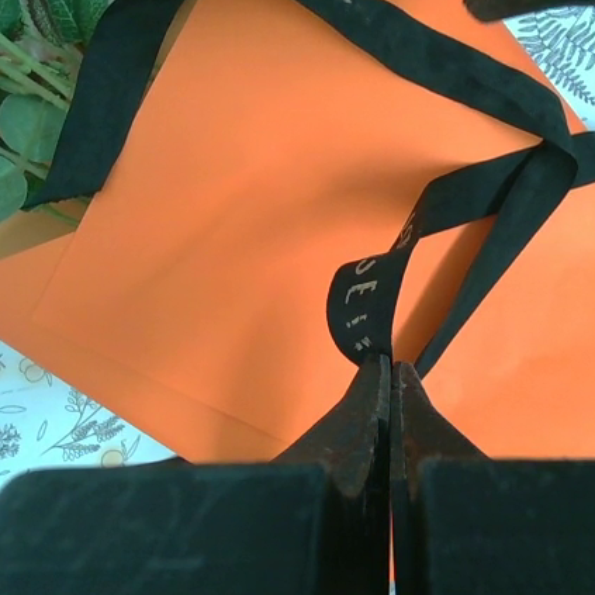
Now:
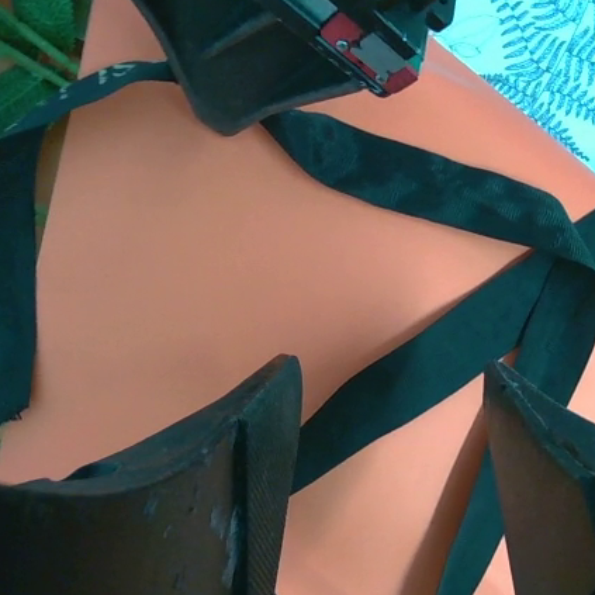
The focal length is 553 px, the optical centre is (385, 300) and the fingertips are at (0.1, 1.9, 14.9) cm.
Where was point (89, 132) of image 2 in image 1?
out of view
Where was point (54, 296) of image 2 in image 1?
[151, 114]
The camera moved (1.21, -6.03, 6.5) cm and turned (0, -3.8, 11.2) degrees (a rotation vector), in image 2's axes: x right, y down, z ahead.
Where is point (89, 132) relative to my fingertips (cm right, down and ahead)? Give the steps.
Match in image 1: out of view, so can't triangulate
Depth ≈ 16.6 cm
Right of the camera = (x − centre x) × depth / focal length = (89 − 385) × 16.6 / 553 = -8.9 cm
Down from the camera = (y − centre y) × depth / focal length = (132 − 300) × 16.6 / 553 = -5.0 cm
From the fingertips = (right, down, depth) − fingertips = (-8.9, -5.0, 16.6) − (0.1, 1.9, 14.9) = (-9.0, -6.9, 1.7) cm
Would the fingertips close on that exact spot? no
